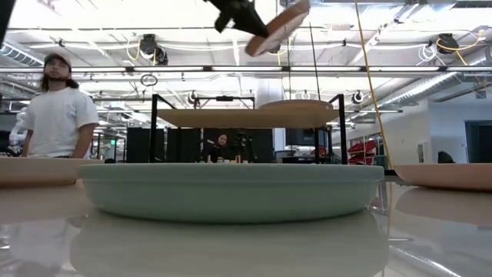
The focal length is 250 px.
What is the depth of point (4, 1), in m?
0.403
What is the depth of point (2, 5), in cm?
40.0
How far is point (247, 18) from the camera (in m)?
0.504
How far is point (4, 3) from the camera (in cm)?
40.2
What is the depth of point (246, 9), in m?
0.473
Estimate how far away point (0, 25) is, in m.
0.403
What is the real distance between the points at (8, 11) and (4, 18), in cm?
1.4
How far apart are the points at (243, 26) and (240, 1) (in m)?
0.071
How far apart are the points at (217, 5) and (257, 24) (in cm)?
8.5
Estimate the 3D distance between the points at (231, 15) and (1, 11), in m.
0.366
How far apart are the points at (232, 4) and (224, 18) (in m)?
0.027
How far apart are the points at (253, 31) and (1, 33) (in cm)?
43.2
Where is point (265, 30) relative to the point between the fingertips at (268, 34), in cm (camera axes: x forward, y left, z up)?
-1.2, 0.7, 0.3
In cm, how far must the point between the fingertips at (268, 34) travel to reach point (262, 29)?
2.0
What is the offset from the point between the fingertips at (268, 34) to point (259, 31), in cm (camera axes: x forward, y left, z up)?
-1.0, 2.0, 0.1
